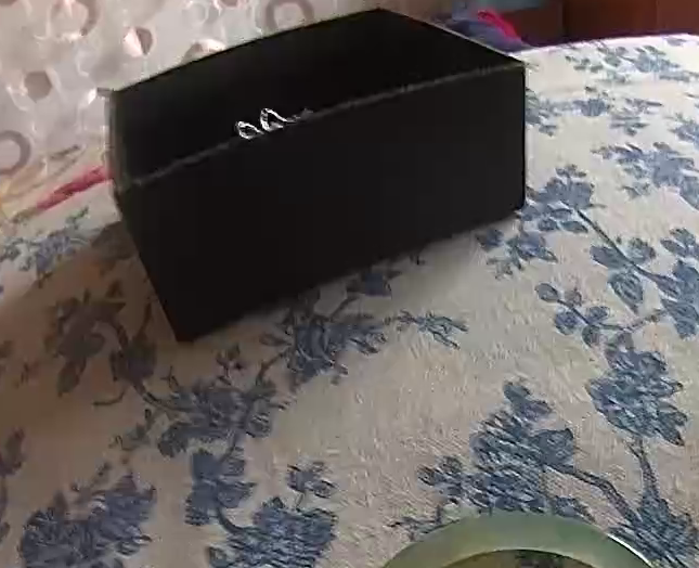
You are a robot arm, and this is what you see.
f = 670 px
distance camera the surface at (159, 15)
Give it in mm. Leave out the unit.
1881
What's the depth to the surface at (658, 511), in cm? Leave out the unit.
12.7
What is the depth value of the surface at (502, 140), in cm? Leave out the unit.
21.3
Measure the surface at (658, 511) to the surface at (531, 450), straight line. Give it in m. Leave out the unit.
0.033
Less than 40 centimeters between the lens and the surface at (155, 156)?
yes
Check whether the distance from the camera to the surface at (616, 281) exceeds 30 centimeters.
no
